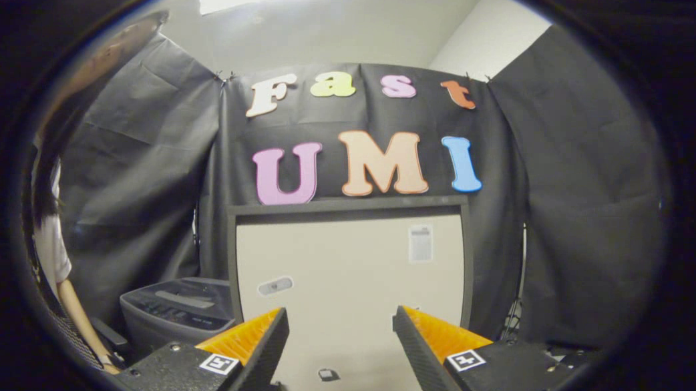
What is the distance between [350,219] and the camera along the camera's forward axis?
296 millimetres

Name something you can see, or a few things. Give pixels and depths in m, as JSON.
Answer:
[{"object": "washer", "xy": [178, 312], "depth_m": 0.311}, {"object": "upright pale panel", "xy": [349, 285], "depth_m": 0.270}]

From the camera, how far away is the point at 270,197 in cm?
81.7

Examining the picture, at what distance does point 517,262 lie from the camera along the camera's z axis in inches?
28.15

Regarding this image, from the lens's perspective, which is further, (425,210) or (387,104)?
(387,104)

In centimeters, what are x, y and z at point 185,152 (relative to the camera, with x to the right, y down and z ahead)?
(-67.3, -23.3, 71.6)

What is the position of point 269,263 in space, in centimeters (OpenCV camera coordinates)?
(-11.0, 10.6, 27.8)

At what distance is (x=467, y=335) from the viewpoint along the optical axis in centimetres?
7.6

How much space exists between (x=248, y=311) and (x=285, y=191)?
0.622m

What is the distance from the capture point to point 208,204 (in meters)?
0.777

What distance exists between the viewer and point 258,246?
285 millimetres

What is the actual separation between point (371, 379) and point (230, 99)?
1336mm

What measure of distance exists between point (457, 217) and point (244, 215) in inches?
12.46

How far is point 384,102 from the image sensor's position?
93.2 centimetres

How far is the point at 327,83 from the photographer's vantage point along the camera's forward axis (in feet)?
3.164

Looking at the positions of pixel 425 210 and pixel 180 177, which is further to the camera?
pixel 180 177

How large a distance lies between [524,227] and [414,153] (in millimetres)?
638

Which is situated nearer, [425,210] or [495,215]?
[425,210]
